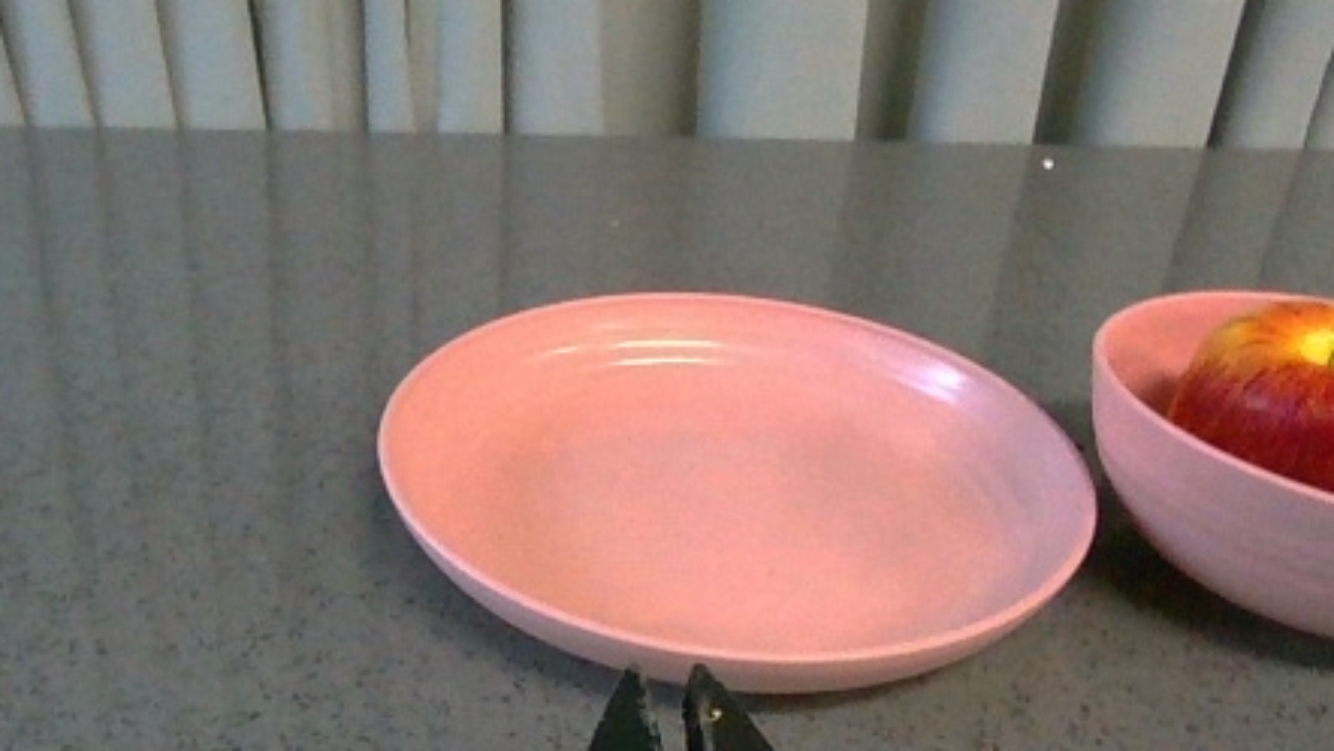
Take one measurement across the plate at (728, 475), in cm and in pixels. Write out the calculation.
True size ≈ 18.4 cm
Edge pixels: (378, 448), (1091, 537)
Size in the image = √((1091 - 378)² + (537 - 448)²) = 719 px
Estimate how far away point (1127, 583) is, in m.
0.326
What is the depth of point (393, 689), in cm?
28.2
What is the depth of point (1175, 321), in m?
0.354
